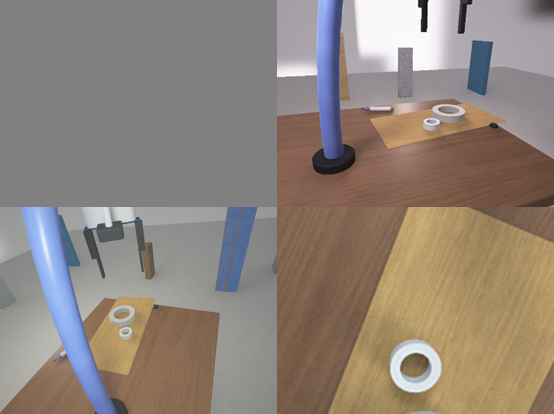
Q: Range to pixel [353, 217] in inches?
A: About 15.0 inches
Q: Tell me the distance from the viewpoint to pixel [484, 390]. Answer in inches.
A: About 16.6 inches
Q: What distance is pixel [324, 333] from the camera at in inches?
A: About 15.5 inches
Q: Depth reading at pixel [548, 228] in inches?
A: About 16.0 inches
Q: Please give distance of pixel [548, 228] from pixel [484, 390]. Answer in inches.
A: About 6.9 inches
